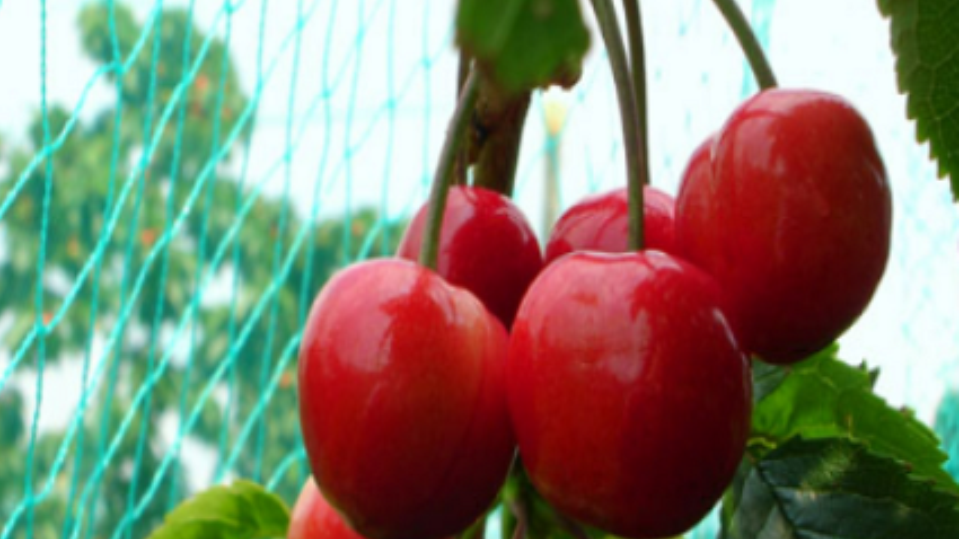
The red cherry at (x=628, y=391): how wide? I need it in millimetres. 21mm
Compute the norm of the vector from the cherry stem at (x=621, y=80) to the red cherry at (x=628, y=391). I need it in millimetres. 33mm
